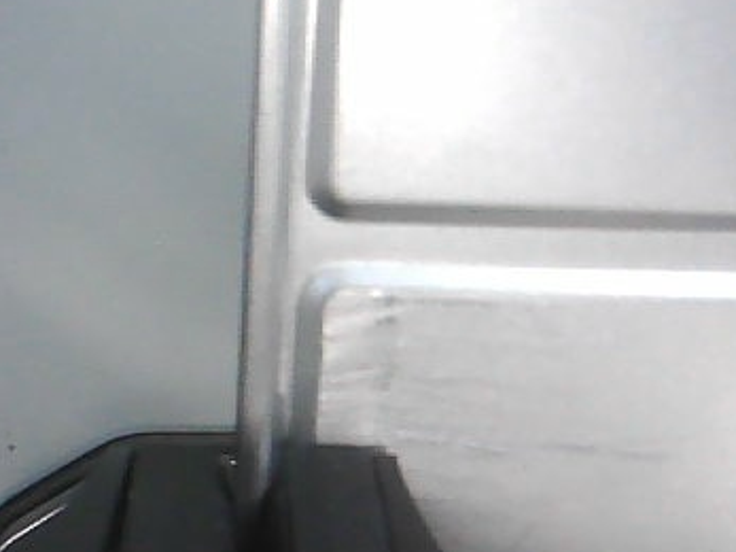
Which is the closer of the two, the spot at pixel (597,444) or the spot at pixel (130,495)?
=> spot at pixel (130,495)
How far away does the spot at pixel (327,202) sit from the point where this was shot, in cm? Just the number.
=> 11.9
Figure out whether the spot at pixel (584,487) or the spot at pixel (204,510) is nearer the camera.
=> spot at pixel (204,510)
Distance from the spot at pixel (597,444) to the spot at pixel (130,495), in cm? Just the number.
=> 5.8
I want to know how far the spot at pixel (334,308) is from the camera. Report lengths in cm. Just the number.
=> 12.0
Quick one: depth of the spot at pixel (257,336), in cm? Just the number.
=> 11.7
